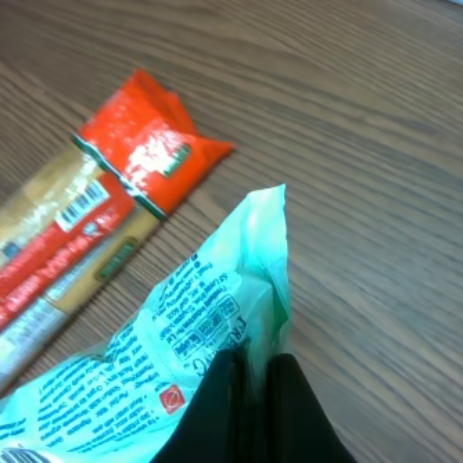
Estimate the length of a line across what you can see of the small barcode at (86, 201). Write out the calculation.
True size ~ 3.2 cm
Edges: (60, 227), (101, 187)
Size in pixels = sqrt((101 - 60)**2 + (227 - 187)**2) = 57 px
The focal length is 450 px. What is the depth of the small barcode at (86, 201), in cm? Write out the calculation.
Depth = focal length * true size / size in pixels = 450 * 3.2 / 57 = 25.3 cm
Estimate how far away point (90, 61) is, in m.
0.34
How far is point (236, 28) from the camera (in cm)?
33.6
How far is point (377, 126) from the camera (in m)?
0.30
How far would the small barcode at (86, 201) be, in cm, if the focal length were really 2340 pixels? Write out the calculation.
Depth = focal length * true size / size in pixels = 2340 * 3.2 / 57 = 131.4 cm
